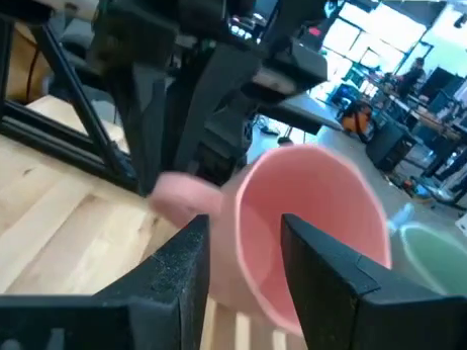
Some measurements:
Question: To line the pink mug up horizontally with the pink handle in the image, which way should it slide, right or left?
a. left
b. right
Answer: a

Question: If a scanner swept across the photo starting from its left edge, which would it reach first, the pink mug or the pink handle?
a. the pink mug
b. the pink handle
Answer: b

